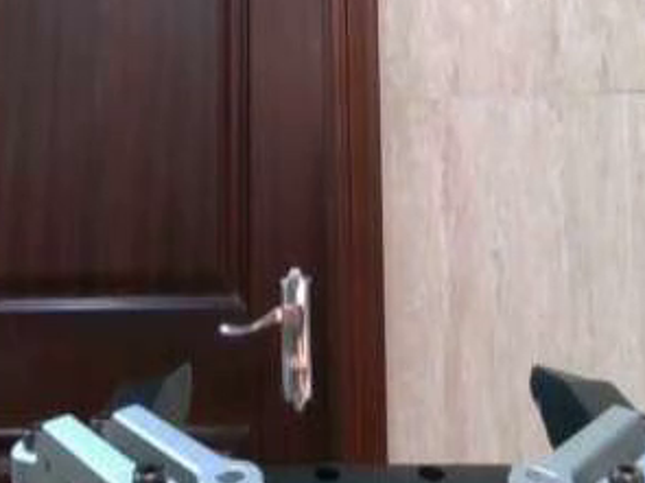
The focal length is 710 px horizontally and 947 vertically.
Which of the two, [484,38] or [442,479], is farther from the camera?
[484,38]

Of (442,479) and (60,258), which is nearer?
(442,479)

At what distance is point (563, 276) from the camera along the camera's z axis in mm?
907

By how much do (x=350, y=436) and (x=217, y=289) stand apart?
0.838ft

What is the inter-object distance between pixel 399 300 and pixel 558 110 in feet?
0.92

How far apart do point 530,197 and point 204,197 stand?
45.0 cm

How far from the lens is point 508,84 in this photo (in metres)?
0.92

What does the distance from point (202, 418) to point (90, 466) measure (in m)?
0.88

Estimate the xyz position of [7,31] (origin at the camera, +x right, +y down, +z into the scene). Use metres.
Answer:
(-0.466, -0.234, 1.030)

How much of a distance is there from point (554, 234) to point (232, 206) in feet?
1.44

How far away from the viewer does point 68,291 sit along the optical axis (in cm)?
101.7

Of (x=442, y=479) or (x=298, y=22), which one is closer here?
(x=442, y=479)

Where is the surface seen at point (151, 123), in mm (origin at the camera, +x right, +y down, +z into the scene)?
(-248, -130, 1023)

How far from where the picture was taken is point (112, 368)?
3.307ft

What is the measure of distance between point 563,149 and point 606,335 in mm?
184

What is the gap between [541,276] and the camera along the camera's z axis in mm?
908

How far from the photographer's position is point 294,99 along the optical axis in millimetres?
1019

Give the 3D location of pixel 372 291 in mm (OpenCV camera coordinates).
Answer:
(63, 45, 894)

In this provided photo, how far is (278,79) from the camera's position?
1.02 metres

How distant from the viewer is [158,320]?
1.01m

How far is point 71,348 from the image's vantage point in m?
1.01
